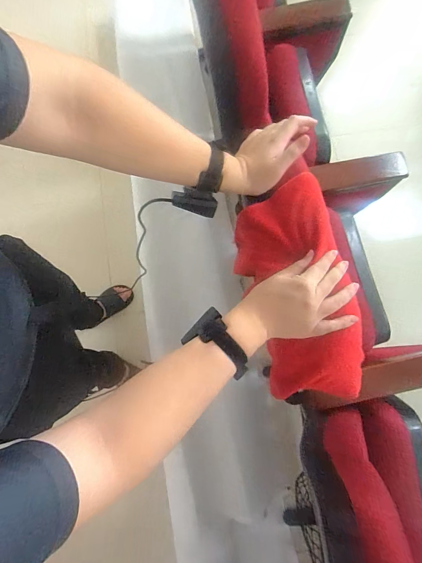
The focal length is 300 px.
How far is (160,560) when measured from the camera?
1251 mm

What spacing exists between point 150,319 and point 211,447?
768mm

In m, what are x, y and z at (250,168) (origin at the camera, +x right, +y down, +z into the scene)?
(0.060, -0.172, 0.458)

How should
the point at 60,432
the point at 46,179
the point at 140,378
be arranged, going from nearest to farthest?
the point at 60,432 → the point at 140,378 → the point at 46,179

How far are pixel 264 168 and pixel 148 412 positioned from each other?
36.2 cm

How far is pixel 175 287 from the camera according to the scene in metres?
1.60

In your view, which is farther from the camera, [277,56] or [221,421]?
[221,421]

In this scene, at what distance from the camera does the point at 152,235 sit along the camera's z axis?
1.58 m

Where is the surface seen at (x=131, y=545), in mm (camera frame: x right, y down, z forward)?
(-343, 1139, 1301)

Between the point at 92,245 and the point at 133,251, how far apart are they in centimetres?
20.9

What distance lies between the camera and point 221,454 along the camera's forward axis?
62.82 inches

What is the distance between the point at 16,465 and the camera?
24.1 cm

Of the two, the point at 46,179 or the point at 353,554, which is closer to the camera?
the point at 353,554

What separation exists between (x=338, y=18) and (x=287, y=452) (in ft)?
6.01

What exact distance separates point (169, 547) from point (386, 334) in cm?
128.4

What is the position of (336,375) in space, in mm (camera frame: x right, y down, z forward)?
(176, 132, 424)

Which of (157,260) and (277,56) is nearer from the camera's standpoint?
(277,56)

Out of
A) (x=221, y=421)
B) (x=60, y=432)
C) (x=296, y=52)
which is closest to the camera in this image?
(x=60, y=432)

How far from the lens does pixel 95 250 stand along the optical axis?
152.6 centimetres

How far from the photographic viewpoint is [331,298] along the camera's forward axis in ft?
1.36

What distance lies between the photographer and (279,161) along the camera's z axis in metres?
0.44

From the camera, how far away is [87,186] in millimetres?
1418

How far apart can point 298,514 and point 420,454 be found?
0.84 metres
